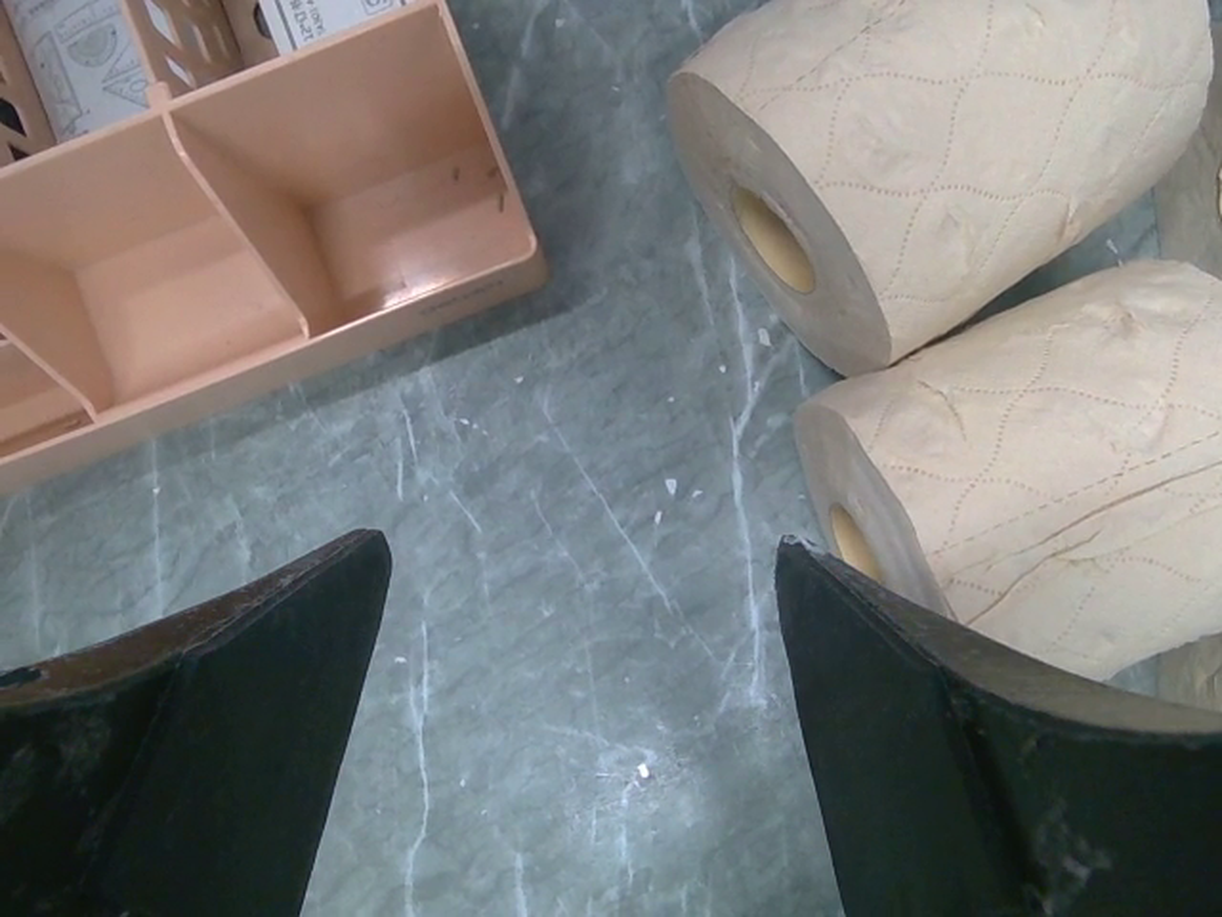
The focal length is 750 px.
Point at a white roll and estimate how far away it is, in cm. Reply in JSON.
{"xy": [1020, 476], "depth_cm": 18.3}
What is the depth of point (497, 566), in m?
0.293
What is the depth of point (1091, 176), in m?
0.197
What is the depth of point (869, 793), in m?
0.104
